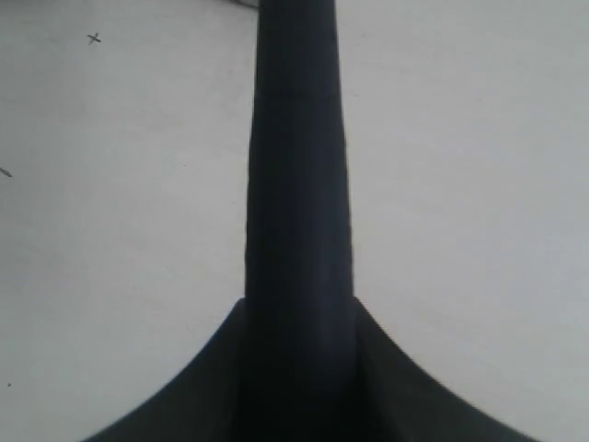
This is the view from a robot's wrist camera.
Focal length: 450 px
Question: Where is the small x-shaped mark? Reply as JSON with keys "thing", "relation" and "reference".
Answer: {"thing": "small x-shaped mark", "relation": "on", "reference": "pale surface"}

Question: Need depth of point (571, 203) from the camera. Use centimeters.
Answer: About 26 centimetres

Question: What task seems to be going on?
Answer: Unclear; perhaps moving over a pale surface

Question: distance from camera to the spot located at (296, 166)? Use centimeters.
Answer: About 8 centimetres

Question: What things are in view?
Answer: A long dark bar-like object, a pale grey surface with a few small dark marks, and part of something dark at the top edge are in view.

